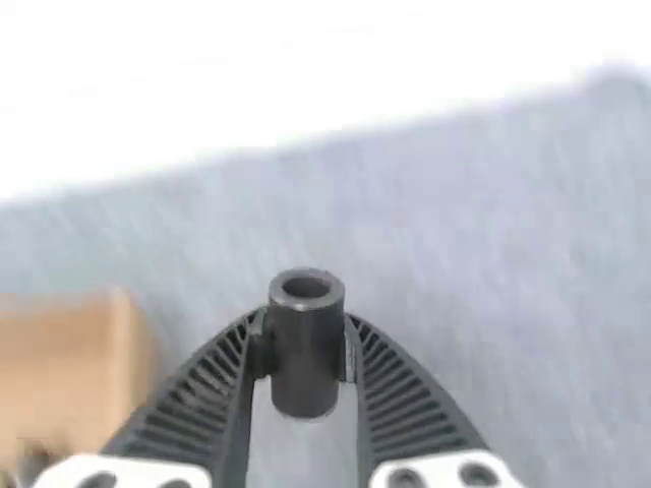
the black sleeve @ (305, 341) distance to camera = 0.108 meters
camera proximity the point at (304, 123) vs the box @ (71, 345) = the box @ (71, 345)
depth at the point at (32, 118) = 0.308 meters
